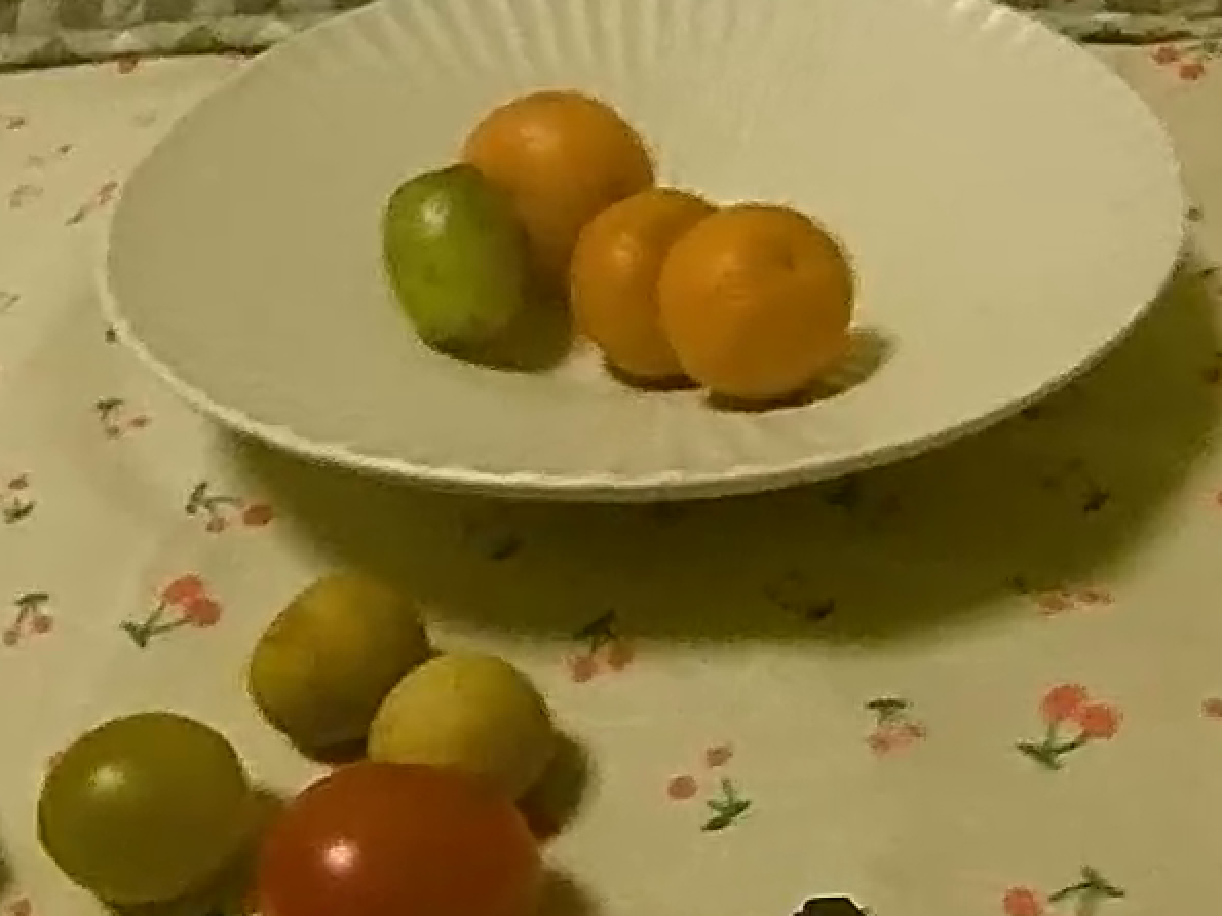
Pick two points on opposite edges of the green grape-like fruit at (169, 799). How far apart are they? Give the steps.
True span ≈ 3.1 cm
Edge pixels: (66, 874), (236, 752)
Span in the image = √((236 - 66)² + (874 - 752)²) = 209 px
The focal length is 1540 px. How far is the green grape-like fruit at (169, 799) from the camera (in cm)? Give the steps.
Depth = focal length · true span / span in the image = 1540 · 3.1 / 209 = 22.8 cm
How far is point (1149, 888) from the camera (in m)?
0.202
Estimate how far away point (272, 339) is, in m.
0.282
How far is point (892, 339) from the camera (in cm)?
27.7
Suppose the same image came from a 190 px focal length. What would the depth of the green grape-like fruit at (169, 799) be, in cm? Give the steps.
Depth = focal length · true span / span in the image = 190 · 3.1 / 209 = 2.8 cm
